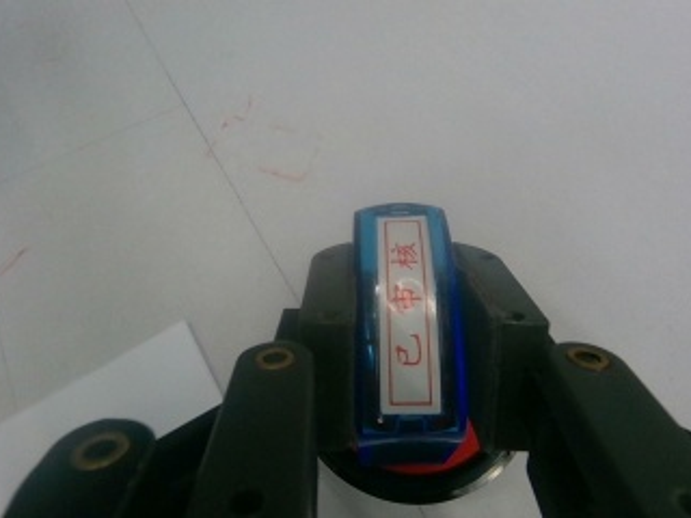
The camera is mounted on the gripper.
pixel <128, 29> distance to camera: 23 centimetres
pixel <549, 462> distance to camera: 7 centimetres
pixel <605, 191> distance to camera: 17 centimetres
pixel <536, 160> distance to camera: 18 centimetres
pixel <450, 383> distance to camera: 8 centimetres
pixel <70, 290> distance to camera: 17 centimetres
